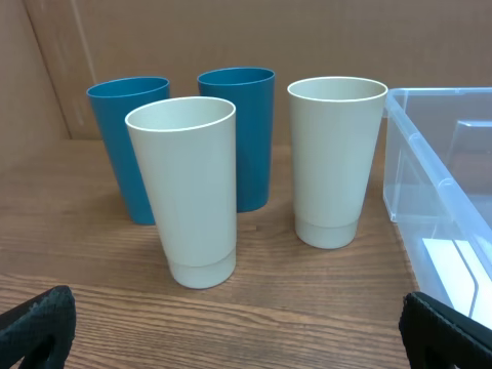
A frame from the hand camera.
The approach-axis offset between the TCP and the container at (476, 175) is 0.29 m.
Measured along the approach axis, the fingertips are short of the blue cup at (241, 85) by 0.29 m.
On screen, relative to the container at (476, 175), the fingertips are lower.
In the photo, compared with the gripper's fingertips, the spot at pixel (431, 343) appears lower.
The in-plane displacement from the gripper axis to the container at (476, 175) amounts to 0.28 m to the right and 0.09 m down.
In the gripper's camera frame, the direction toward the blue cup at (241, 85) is up.
